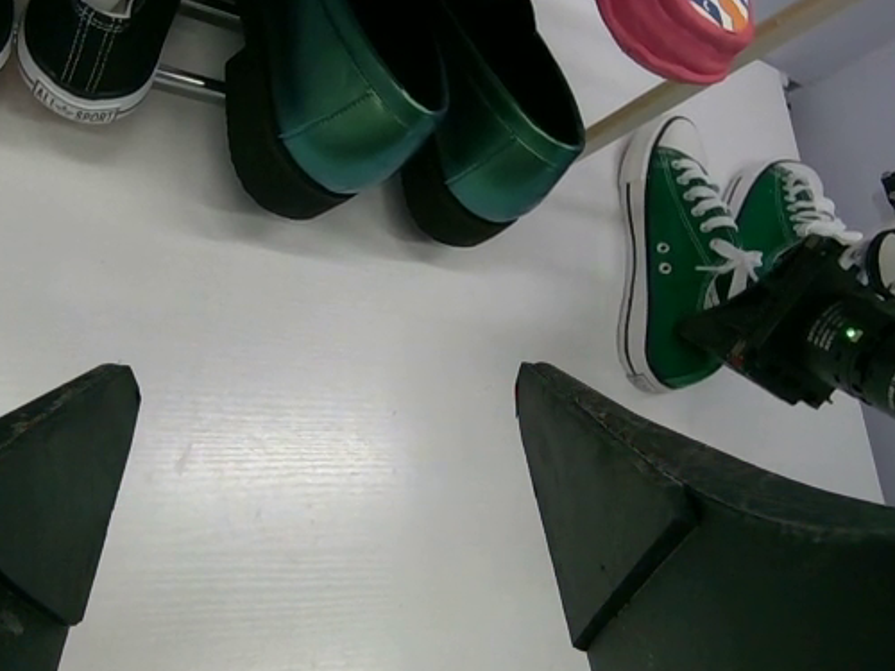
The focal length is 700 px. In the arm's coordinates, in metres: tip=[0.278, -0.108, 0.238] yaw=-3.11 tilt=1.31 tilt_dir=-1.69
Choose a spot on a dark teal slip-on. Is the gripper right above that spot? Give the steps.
Dark teal slip-on: at (337, 84)
Going straight down, the gripper lands at: (103, 487)
Offset right in the image ≈ 0.060 m
Offset up in the image ≈ 0.175 m
Image right, in the arm's axes = (cos(yaw), sin(yaw)) = (cos(-3.11), sin(-3.11)) = (-1.000, -0.032)
Image up, in the arm's axes = (-sin(yaw), cos(yaw)) = (0.032, -1.000)
Move = offset right * image right + offset up * image up = 0.060 * (-1.000, -0.032) + 0.175 * (0.032, -1.000) = (-0.054, -0.177) m
New position = tip + move = (0.278, -0.108) + (-0.054, -0.177) = (0.224, -0.285) m
Distance to move = sqrt((-0.054)^2 + (-0.177)^2) = 0.185 m
Lined up (within 0.02 m)? 0.185 >= 0.02, so no
